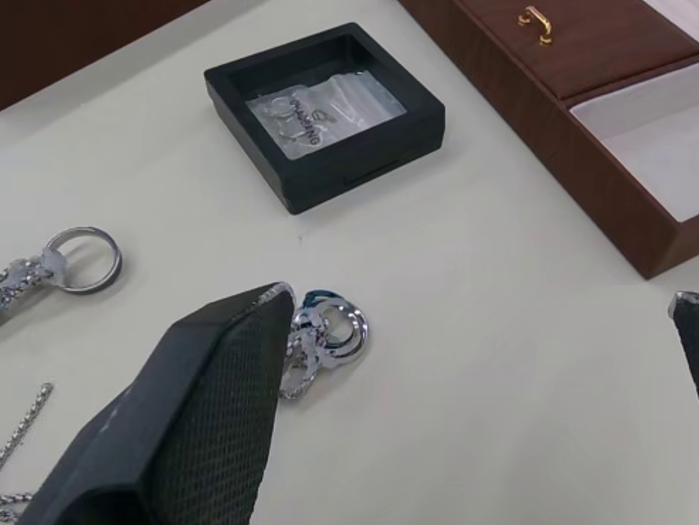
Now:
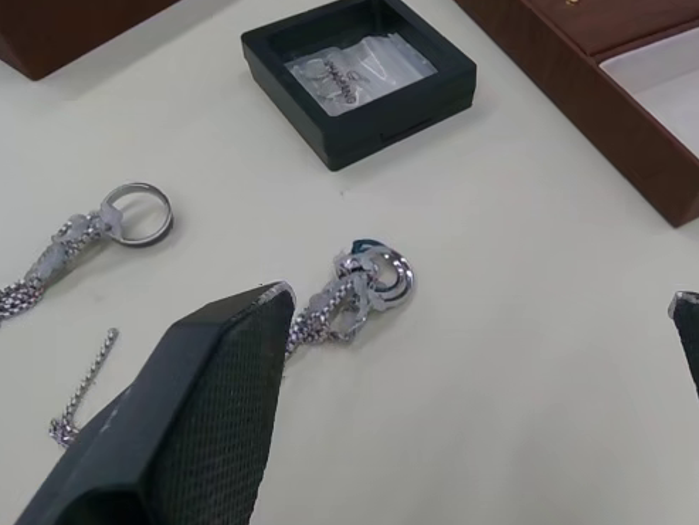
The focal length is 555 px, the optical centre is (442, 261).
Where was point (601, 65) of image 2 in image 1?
[572, 110]
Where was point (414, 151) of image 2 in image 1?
[379, 194]
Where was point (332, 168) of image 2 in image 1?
[292, 211]
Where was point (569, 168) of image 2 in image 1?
[538, 214]
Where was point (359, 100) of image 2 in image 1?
[323, 141]
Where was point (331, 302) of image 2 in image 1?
hidden
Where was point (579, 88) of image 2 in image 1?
[550, 132]
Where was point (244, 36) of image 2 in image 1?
[207, 73]
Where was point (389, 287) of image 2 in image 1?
[342, 342]
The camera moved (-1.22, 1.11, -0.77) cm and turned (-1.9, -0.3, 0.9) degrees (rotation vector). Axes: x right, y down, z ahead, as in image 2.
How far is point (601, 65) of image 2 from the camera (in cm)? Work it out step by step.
Match in image 1: (572, 110)
Lens distortion: small
With the camera's turn undone = (572, 110) rotated by (1.9, 0.3, -0.9) degrees = (574, 88)
Shift in x = 574 - 601 = -27 px
Pixels from centre = 574 - 442 = 132 px
Depth = (focal length · move right - pixels from centre · move ahead) / shift = (555 · (-1.22) - 132 · (-0.77)) / (-27) = (-677.1 - (-101.64)) / (-27) = -575.46 / (-27) = 21.3 cm
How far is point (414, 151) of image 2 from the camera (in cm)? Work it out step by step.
Match in image 1: (379, 194)
Lens distortion: small
With the camera's turn undone = (379, 194) rotated by (1.9, 0.3, -0.9) degrees = (380, 176)
Shift in x = 380 - 414 = -34 px
Pixels from centre = 380 - 442 = -62 px
Depth = (focal length · move right - pixels from centre · move ahead) / shift = (555 · (-1.22) - (-62) · (-0.77)) / (-34) = (-677.1 - 47.74) / (-34) = -724.84 / (-34) = 21.3 cm
